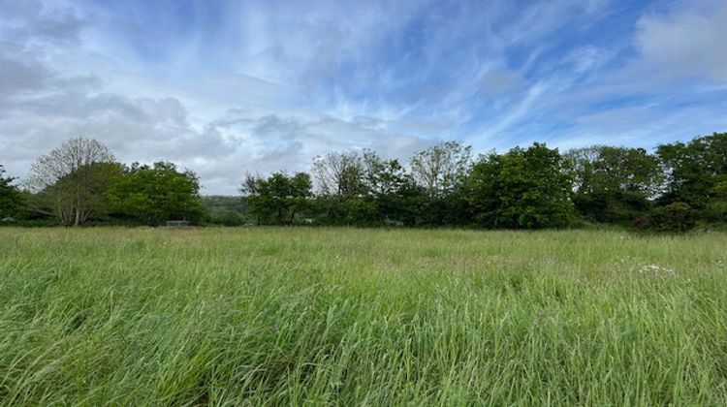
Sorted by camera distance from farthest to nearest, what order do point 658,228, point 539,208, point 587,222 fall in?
point 587,222 > point 539,208 > point 658,228

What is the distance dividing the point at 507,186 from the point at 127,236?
83.9ft

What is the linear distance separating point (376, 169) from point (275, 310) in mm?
27898

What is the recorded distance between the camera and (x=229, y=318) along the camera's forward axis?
2.34 meters

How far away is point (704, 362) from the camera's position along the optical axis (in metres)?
1.93

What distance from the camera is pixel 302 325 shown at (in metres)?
2.37

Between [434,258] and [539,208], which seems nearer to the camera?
[434,258]

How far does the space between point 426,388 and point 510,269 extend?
12.4 ft

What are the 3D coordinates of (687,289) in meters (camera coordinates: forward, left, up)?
(3.40, -3.43, -0.91)

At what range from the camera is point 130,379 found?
1615 millimetres

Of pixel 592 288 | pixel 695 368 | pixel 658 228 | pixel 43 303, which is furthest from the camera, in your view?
pixel 658 228

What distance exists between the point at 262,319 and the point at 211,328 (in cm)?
38

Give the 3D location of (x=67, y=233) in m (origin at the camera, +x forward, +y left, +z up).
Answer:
(14.01, 12.92, -1.29)

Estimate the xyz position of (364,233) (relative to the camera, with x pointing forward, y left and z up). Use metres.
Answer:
(15.83, -0.07, -1.46)

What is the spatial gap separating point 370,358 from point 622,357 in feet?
5.13

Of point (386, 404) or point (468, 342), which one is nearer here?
point (386, 404)

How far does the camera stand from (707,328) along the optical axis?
239cm

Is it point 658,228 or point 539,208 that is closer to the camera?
point 658,228

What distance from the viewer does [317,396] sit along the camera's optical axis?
1.55 m

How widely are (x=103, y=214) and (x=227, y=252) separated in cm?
3183

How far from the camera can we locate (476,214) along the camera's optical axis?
93.1ft

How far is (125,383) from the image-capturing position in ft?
5.14

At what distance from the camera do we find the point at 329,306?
2744mm
